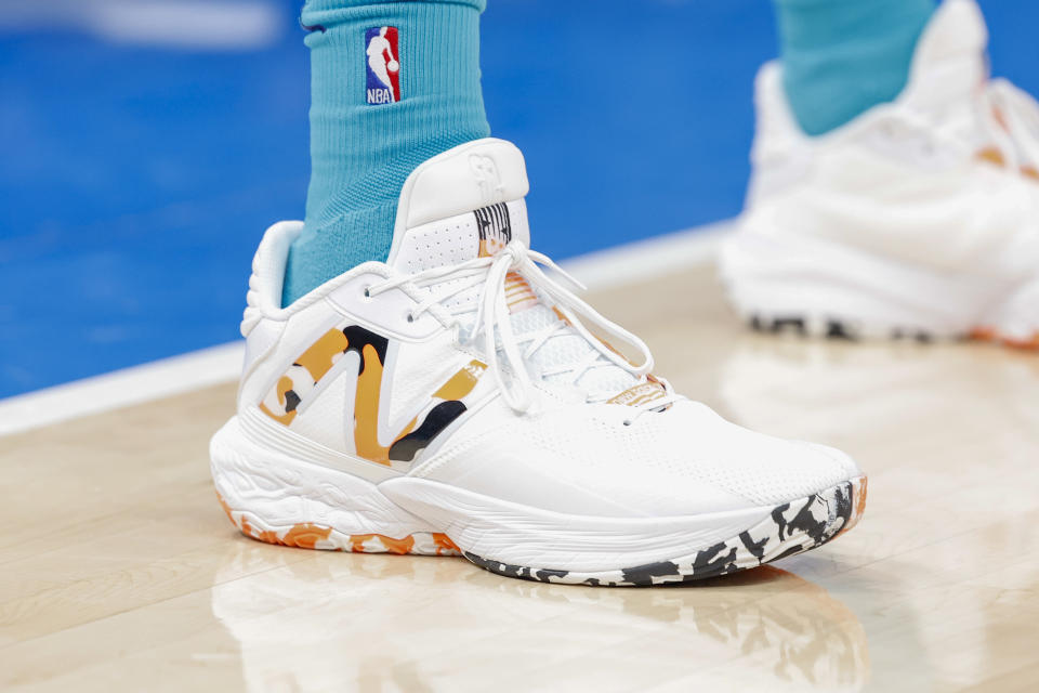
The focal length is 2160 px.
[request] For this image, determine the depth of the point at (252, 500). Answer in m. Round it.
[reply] 1.05m
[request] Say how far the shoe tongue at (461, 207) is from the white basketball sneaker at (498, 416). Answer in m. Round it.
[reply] 0.10m
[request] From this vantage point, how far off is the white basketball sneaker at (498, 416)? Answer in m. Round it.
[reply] 1.00m
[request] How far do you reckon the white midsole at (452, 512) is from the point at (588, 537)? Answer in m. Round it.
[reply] 0.07m
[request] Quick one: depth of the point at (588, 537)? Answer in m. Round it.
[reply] 0.97m
